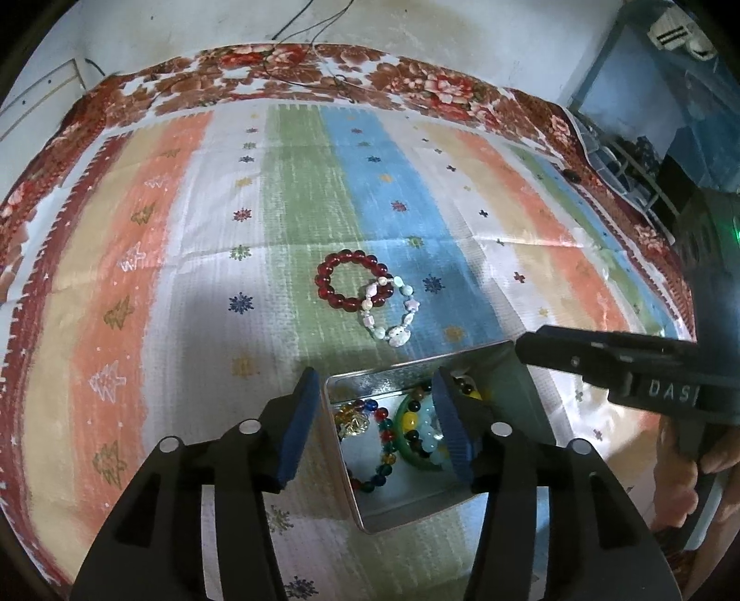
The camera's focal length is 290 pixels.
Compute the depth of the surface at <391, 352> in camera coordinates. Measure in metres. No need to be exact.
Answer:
I'd say 0.24 m.
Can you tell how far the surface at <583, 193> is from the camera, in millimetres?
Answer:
663 mm.
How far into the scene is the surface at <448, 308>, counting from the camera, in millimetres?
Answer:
I'd estimate 282 mm.
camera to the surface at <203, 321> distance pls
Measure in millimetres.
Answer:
210 mm from the camera.
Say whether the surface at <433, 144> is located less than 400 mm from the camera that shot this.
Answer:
No.
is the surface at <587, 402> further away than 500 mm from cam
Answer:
No.
